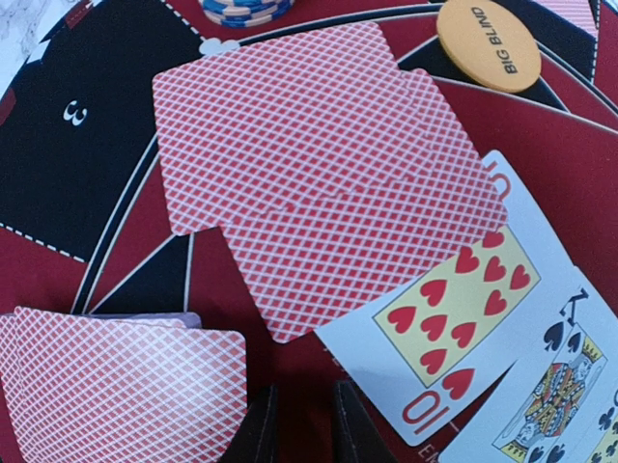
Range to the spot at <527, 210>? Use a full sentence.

The estimated depth of the spot at <527, 210> from the camera is 0.099 metres.

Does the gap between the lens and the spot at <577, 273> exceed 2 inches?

Yes

